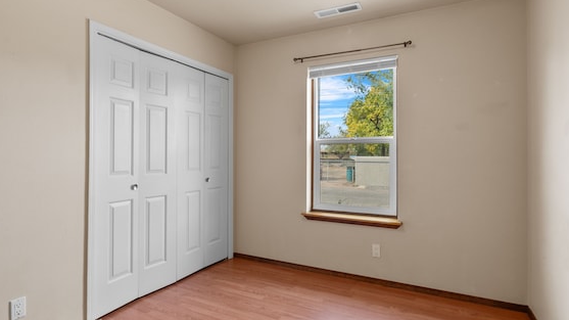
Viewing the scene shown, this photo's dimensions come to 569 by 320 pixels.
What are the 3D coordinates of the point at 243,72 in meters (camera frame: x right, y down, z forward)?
(-0.49, -1.05, 3.92)

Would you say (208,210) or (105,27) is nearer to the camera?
(105,27)

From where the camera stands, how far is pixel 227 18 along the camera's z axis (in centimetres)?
321

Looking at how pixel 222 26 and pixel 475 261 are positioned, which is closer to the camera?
pixel 475 261

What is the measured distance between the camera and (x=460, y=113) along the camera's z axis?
9.33 feet

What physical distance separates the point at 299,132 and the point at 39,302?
259 cm

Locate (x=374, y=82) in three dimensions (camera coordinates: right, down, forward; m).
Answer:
(0.90, -0.78, 3.31)

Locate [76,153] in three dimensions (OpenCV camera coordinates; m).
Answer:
(-1.45, -0.04, 2.27)

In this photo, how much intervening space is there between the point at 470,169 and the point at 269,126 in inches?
80.6

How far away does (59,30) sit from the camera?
85.4 inches

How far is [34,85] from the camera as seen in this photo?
2.04 meters

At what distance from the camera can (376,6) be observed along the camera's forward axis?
9.56 feet

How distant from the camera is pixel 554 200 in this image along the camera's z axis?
2075 mm

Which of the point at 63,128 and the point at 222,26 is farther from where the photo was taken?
the point at 222,26

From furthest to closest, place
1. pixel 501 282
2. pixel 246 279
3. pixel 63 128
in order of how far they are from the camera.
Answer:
1. pixel 246 279
2. pixel 501 282
3. pixel 63 128

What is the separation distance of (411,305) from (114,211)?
2.52 m

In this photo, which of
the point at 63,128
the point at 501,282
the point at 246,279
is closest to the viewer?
the point at 63,128

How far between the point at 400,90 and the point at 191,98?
6.71 feet

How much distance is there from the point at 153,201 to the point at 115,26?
4.82 feet

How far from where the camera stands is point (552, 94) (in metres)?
2.11

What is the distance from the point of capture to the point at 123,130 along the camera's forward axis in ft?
8.58

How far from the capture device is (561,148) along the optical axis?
6.39 feet

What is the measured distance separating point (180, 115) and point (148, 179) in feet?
2.34
